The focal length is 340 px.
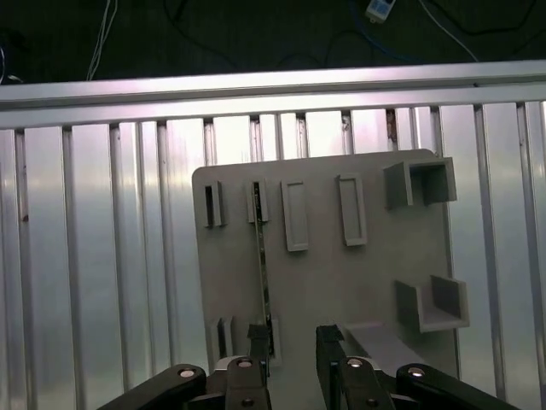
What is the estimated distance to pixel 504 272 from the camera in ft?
0.964

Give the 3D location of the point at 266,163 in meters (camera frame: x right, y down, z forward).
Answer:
(-0.005, -0.038, 0.281)

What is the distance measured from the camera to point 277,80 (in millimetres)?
291

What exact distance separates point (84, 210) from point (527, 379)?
40.8cm

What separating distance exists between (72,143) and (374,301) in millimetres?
292

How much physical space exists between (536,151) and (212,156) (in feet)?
0.945

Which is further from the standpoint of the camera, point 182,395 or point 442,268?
point 442,268

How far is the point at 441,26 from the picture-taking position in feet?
3.832

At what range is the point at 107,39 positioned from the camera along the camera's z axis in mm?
1119

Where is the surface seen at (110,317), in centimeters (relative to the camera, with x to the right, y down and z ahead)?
(-13.6, 9.0, 28.0)

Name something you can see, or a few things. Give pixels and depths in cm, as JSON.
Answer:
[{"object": "grey fixture plate", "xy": [324, 282], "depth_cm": 28.0}, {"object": "ribbed aluminium table", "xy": [102, 256], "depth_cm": 28.1}]

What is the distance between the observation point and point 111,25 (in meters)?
1.121

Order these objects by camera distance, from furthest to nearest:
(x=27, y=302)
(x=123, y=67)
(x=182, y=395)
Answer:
(x=123, y=67)
(x=27, y=302)
(x=182, y=395)

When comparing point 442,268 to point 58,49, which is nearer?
point 442,268

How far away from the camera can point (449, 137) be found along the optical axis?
0.972 feet

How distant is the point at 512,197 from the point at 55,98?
0.405m

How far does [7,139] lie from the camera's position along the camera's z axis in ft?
0.925

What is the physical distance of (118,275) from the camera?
282mm
